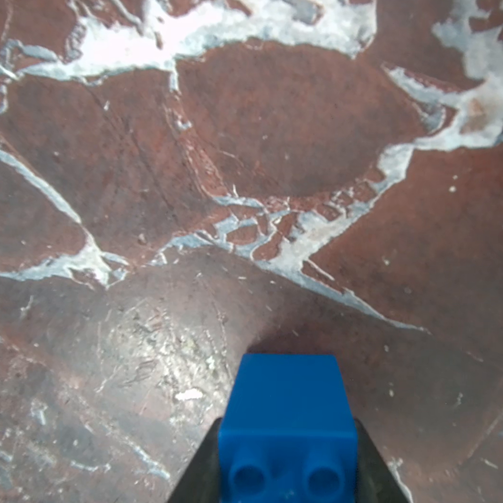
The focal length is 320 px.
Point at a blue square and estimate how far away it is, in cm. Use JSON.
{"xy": [287, 431], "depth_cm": 7.5}
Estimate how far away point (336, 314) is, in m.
0.109
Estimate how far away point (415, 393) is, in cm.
11.0
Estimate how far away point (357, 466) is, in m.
0.075
